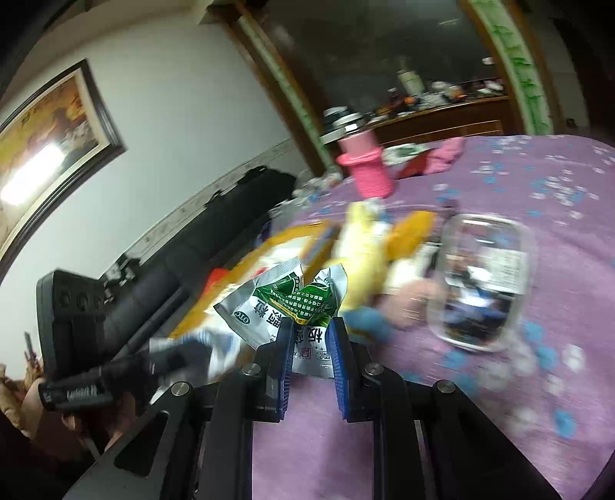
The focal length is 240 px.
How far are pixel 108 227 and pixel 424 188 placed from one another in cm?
153.4

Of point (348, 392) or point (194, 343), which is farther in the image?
point (194, 343)

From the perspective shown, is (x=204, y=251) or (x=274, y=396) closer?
(x=274, y=396)

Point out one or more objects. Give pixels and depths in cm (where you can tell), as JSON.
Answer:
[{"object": "yellow plush toy", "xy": [365, 246], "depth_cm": 26.9}, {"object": "cluttered wooden sideboard", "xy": [442, 119], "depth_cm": 89.3}, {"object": "clear glass container", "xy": [484, 285]}, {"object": "pink bottle", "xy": [369, 169], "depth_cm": 46.0}]

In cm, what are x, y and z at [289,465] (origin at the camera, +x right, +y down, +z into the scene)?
(-2.0, 18.6, 16.0)

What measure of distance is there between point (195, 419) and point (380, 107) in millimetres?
1628

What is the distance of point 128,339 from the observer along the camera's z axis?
0.90 metres

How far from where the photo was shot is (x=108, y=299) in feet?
3.04

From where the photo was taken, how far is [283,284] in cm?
14.0

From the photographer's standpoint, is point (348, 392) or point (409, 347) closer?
point (348, 392)

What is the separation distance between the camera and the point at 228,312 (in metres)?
0.14

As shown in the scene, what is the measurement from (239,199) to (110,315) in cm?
100.6

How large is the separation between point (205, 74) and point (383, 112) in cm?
131.1

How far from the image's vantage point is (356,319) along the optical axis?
220 millimetres

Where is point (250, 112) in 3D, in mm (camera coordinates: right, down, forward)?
(-462, -1156, 1507)

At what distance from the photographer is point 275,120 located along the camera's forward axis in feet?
5.44

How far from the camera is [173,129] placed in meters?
1.19

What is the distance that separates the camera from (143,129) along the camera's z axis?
105.4cm
